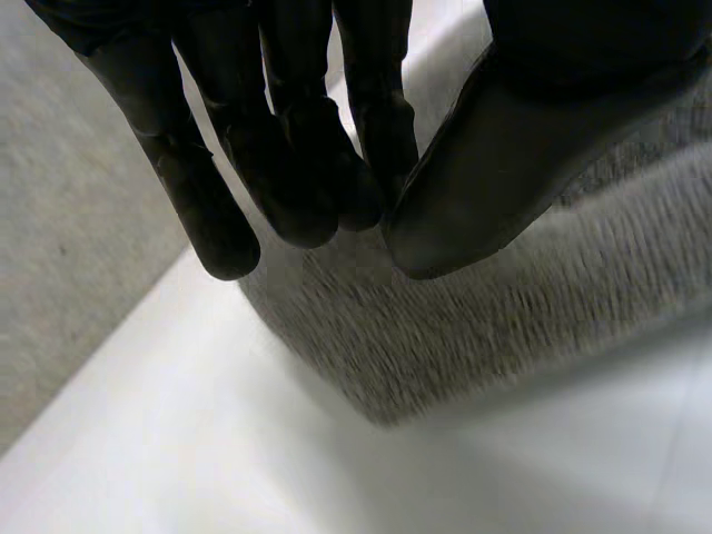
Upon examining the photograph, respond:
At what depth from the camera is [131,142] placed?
1.694 feet

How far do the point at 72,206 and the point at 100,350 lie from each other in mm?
167

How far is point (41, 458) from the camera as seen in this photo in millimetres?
397

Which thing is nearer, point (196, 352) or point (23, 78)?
point (196, 352)

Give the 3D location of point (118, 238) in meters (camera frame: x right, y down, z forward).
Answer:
(-0.282, -0.038, 0.514)

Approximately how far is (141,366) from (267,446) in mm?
219

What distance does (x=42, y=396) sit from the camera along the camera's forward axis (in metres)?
0.475

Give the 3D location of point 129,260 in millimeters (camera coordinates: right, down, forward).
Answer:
(-274, -12, 523)

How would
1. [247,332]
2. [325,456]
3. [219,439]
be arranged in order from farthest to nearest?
1. [247,332]
2. [219,439]
3. [325,456]

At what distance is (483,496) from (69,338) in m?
0.492

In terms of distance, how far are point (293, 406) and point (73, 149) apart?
41.5 cm

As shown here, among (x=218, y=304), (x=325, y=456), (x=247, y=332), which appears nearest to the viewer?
(x=325, y=456)

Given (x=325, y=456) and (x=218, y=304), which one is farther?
(x=218, y=304)

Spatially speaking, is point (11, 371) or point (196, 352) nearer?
point (196, 352)

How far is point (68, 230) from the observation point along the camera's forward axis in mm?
482

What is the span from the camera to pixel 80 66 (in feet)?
1.574

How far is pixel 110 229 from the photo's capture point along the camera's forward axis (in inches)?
20.00

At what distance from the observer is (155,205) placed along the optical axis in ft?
1.762

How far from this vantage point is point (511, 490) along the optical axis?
163 millimetres

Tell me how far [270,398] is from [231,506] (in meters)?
0.063

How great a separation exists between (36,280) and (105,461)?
0.245 meters

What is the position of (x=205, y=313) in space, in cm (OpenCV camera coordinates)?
(-14.1, 3.9, 40.4)

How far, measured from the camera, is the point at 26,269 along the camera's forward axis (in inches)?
18.09
